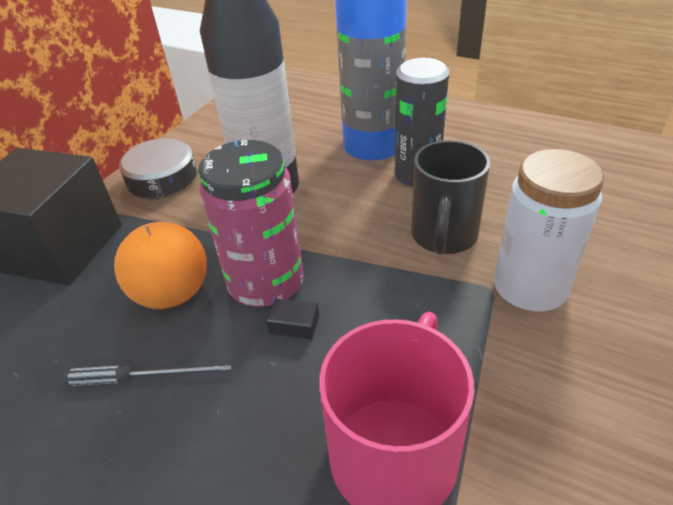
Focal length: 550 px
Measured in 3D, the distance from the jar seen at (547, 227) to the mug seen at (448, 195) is 101mm.
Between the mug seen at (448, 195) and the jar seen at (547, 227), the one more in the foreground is the jar.
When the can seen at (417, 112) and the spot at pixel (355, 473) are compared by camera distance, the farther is the can seen at (417, 112).
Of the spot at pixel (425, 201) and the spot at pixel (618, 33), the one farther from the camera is the spot at pixel (618, 33).
